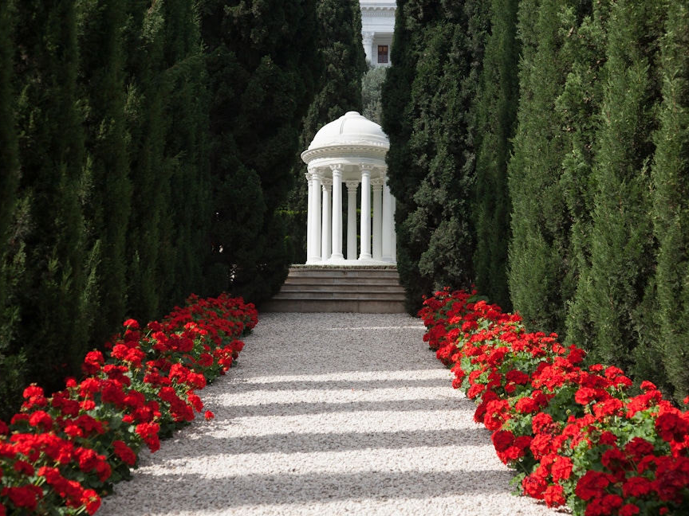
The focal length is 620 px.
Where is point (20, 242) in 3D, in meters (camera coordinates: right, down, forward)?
(-2.57, -0.12, 4.95)

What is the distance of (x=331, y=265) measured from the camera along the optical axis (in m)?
18.8

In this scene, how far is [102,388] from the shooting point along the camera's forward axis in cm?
438

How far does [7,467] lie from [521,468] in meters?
3.26

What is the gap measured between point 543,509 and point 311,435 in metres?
2.15

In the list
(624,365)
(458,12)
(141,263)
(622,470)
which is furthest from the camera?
(458,12)

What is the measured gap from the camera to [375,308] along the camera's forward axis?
1491 cm

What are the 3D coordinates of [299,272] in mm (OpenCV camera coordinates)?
(-1228, 403, 17014)

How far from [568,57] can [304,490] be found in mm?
5274

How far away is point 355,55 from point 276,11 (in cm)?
1465

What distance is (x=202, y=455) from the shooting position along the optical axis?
4.83 m

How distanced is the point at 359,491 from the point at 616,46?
13.5ft

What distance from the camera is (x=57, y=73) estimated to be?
5141mm

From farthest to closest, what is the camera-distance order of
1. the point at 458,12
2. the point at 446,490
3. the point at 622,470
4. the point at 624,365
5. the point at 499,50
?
the point at 458,12, the point at 499,50, the point at 624,365, the point at 446,490, the point at 622,470

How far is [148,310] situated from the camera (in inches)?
301

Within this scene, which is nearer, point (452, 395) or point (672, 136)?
point (672, 136)

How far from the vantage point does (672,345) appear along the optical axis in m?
4.38

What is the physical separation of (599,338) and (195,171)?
741 centimetres

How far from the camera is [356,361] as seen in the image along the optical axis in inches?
341

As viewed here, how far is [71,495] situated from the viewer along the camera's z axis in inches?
119

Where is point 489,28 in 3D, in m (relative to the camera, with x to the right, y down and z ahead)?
(2.64, -4.20, 11.41)

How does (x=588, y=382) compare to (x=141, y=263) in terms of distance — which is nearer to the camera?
(x=588, y=382)

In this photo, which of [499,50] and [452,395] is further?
[499,50]
